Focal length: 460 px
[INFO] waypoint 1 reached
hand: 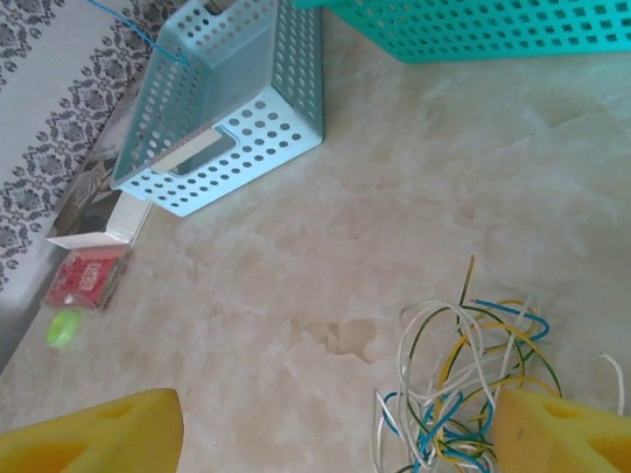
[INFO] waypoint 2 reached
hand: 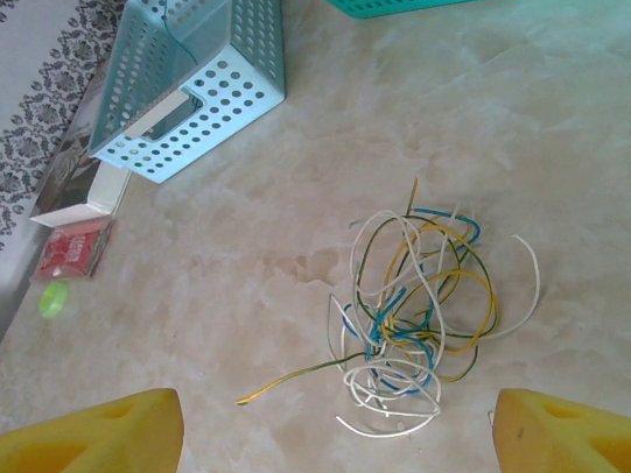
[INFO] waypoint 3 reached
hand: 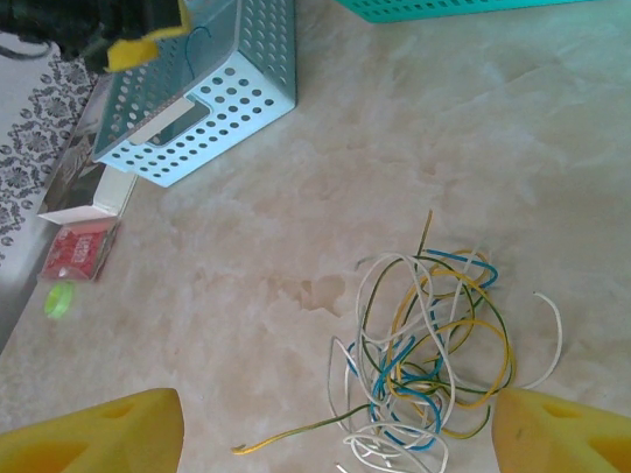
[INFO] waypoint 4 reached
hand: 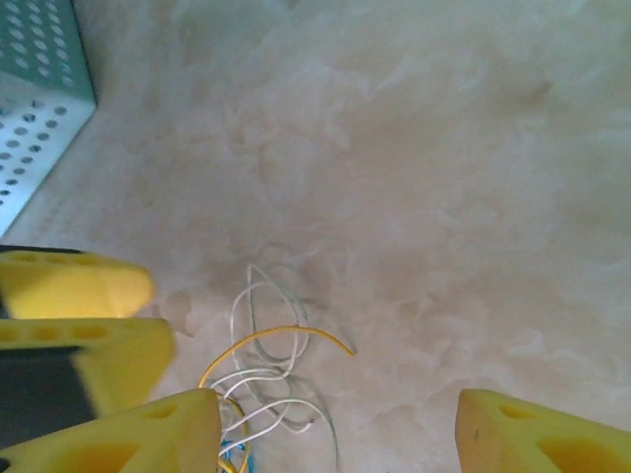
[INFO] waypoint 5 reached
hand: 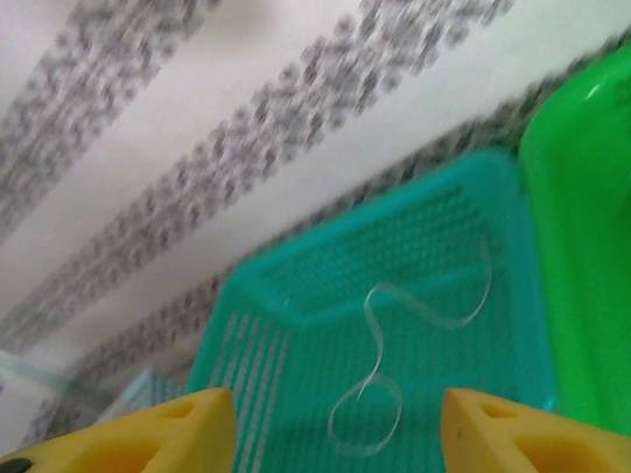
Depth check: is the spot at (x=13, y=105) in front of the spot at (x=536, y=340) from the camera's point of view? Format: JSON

{"value": false}

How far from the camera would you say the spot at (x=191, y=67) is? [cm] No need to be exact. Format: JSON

{"value_cm": 37}

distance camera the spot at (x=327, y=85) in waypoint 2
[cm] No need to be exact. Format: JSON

{"value_cm": 41}

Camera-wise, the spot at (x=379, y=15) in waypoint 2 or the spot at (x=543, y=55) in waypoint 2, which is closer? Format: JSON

{"value": "spot at (x=543, y=55) in waypoint 2"}

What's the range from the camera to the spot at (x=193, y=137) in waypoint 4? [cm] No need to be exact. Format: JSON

{"value_cm": 28}

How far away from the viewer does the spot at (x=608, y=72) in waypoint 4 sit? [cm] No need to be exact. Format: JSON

{"value_cm": 15}

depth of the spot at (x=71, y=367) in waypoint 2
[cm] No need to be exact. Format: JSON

{"value_cm": 49}

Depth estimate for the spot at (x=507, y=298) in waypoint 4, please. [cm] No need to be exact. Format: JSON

{"value_cm": 16}

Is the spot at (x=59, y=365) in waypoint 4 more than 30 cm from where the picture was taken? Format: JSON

{"value": false}

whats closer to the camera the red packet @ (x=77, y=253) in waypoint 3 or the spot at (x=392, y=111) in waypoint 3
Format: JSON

{"value": "spot at (x=392, y=111) in waypoint 3"}

